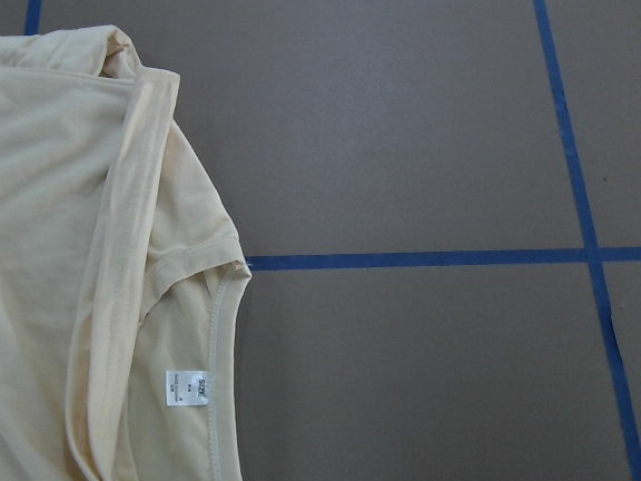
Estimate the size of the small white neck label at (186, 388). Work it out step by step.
True size ≈ 2.4 cm
Opposite edges: (166, 388), (207, 388)
Apparent size = 207 - 166 = 41 px
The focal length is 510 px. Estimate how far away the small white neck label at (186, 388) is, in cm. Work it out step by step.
Distance from the camera = focal length * true size / apparent size = 510 * 2.4 / 41 = 29.9 cm
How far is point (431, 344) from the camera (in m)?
0.33
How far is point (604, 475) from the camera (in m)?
0.31
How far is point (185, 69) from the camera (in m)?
0.38
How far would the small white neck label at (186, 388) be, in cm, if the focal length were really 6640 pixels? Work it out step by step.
Distance from the camera = focal length * true size / apparent size = 6640 * 2.4 / 41 = 388.7 cm
